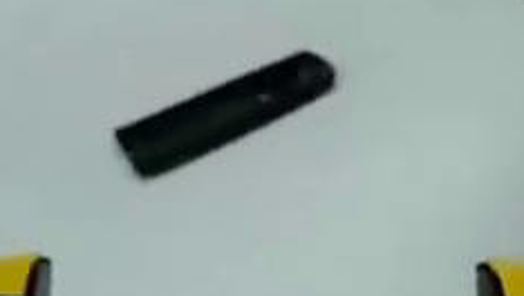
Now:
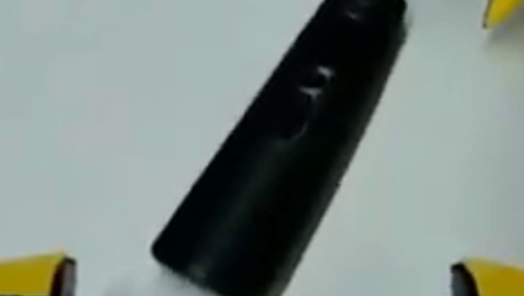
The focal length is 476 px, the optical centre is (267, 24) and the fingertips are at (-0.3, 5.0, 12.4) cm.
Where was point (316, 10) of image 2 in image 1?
[284, 64]
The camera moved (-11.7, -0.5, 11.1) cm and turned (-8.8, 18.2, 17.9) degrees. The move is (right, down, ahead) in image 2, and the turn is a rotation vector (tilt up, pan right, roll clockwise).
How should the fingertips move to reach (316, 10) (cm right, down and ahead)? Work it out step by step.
In image 1: (284, 64)
Lens distortion: small
Without the rotation = (284, 64) rotated by (8.8, -18.2, -17.9) degrees = (132, 8)
Disparity in x = 132 - 316 = -184 px
Pixels from centre = 132 - 267 = -135 px
Depth = (focal length * move right - pixels from centre * move ahead) / disparity = (476 * (-11.7) - (-135) * 11.1) / (-184) = (-5569.2 - (-1498.5)) / (-184) = -4070.7 / (-184) = 22.1 cm
Right of the camera = (x - centre x) * depth / focal length = (316 - 267) * 22.1 / 476 = 2.3 cm
Down from the camera = (y - centre y) * depth / focal length = (10 - 24) * 22.1 / 476 = -0.7 cm
From the fingertips = (right, down, depth) - fingertips = (2.3, -0.7, 22.1) - (-0.3, 5.0, 12.4) = (2.6, -5.7, 9.7) cm
Is that point where the fingertips would close? no
